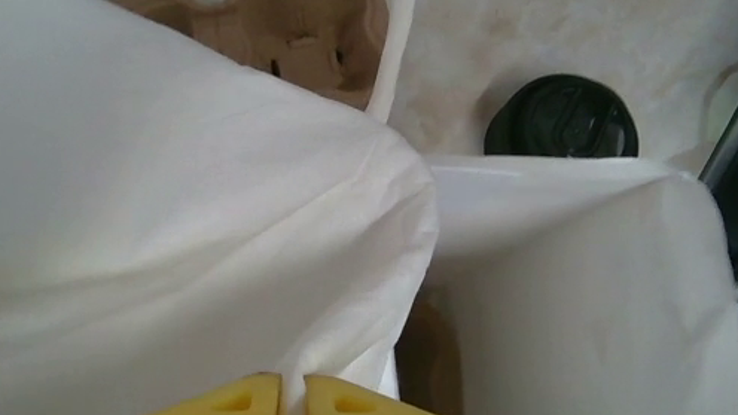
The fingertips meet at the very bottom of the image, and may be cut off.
Approach-axis distance from fingertips to the brown cup carrier, please. (Unit: mm) 335 mm
How much lateral travel brings the tool tip in line with the brown cup carrier in mm? right: 9 mm
